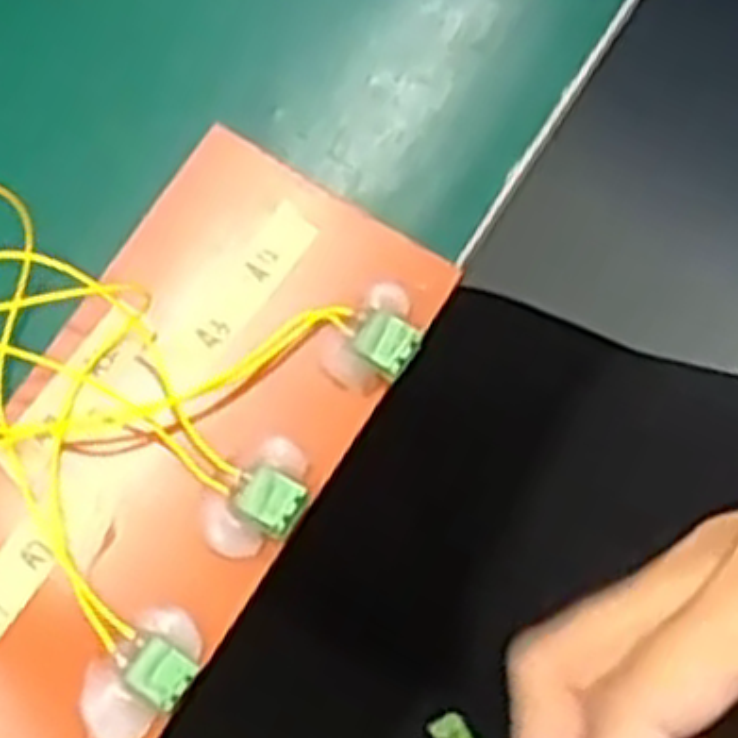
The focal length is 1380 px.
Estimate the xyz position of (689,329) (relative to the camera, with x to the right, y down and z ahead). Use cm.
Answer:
(27.8, -3.5, 124.7)

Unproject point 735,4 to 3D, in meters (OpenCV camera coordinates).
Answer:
(0.307, -0.309, 1.204)

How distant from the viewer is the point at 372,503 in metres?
0.562

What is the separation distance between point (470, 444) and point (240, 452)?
0.880 ft

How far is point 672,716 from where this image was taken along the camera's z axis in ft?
0.950

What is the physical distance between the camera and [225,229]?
0.333 meters

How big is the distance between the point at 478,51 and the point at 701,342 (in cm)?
92.3

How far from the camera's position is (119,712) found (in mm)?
299

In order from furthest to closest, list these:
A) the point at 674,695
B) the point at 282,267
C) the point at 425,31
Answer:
the point at 425,31
the point at 282,267
the point at 674,695

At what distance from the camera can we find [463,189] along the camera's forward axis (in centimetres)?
35.6

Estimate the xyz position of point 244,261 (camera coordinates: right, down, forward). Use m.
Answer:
(-0.030, -0.026, 0.331)

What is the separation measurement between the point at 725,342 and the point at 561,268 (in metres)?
0.154

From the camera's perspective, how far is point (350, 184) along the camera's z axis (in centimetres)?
35.2

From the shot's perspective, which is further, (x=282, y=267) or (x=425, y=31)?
(x=425, y=31)

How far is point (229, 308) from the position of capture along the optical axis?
328 mm

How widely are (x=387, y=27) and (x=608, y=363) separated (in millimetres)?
276

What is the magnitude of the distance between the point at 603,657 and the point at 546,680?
0.54 inches

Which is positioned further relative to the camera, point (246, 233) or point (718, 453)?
point (718, 453)

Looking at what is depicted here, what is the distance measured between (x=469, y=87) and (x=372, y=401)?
0.093 metres

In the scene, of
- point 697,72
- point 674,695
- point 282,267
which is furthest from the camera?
point 697,72

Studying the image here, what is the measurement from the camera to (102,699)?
0.983ft

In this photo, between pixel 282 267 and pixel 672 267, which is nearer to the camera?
pixel 282 267

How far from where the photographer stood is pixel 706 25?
121.7 cm
